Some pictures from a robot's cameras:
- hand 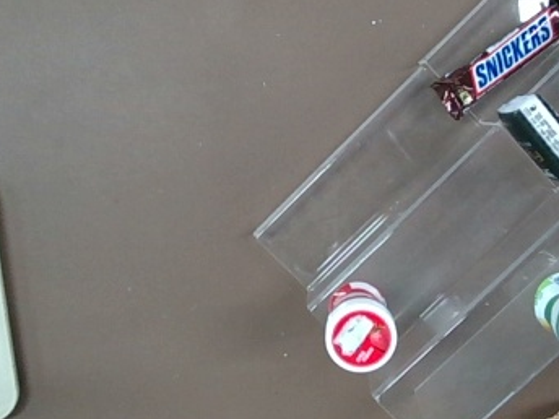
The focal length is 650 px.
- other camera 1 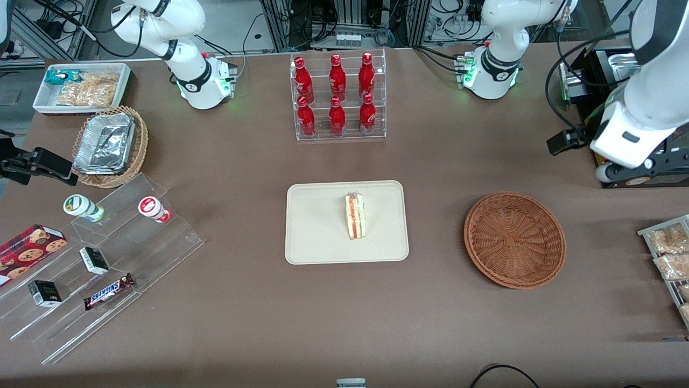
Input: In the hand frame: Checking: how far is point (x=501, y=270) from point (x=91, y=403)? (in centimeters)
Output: 43.2 cm
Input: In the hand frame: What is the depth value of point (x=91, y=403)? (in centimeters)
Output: 67.4 cm
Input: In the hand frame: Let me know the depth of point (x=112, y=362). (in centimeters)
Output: 66.7 cm
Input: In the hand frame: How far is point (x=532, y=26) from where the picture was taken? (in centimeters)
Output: 51.1 cm
